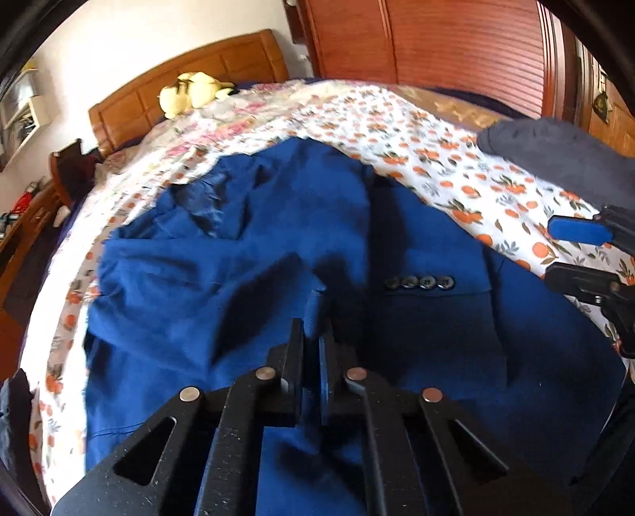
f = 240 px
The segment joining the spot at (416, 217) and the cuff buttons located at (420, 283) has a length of 3.7 inches.
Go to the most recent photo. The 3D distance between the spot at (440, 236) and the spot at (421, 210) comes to 1.8 inches.
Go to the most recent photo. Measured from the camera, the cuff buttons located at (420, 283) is 7.2 inches away.
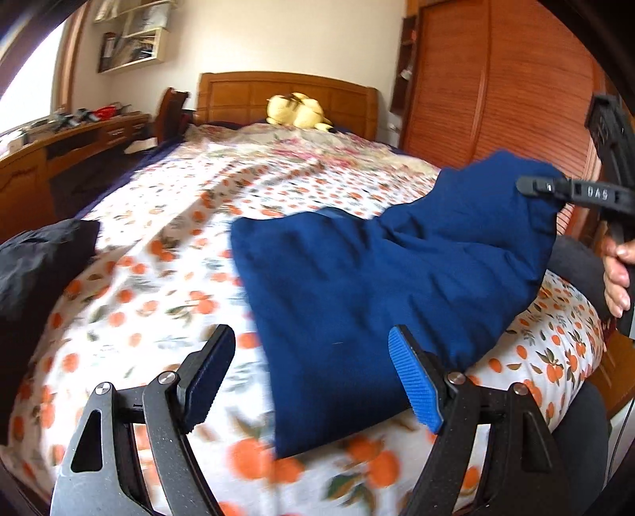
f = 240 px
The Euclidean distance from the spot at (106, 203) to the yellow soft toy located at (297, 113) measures 56.0 inches.
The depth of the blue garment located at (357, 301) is 9.3 inches.
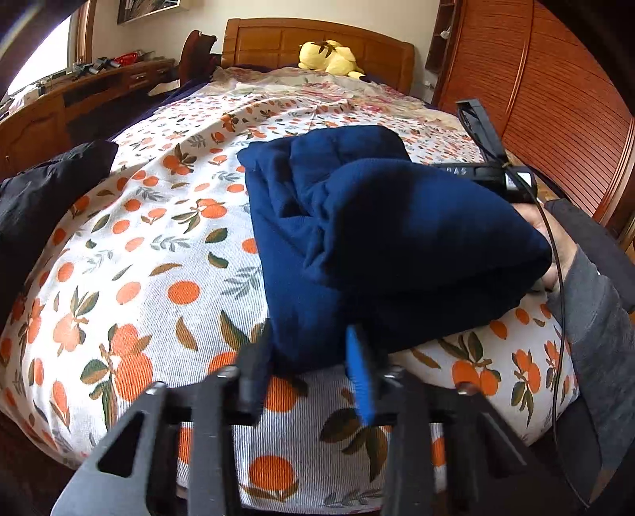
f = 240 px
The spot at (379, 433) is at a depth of 3.8 inches.
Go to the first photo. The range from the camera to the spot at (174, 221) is 12.8 inches.
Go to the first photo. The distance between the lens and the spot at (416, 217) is 9.6 inches.
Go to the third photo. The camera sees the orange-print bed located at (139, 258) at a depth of 6.0 inches.
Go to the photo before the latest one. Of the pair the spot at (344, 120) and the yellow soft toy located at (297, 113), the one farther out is the spot at (344, 120).
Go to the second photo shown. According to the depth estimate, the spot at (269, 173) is 26.3 inches from the camera.
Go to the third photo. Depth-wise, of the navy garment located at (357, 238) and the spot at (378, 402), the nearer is the spot at (378, 402).
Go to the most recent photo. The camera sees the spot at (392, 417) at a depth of 2.4 inches.
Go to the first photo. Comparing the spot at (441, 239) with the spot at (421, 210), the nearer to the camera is the spot at (441, 239).
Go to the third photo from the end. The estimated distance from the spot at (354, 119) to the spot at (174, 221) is 18.8 inches.
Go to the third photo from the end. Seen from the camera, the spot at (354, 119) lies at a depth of 20.6 inches.
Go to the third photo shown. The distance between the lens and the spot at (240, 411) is 2.5 inches.
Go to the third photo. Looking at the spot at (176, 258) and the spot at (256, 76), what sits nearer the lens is the spot at (176, 258).
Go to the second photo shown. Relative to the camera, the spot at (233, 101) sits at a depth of 57.6 inches.
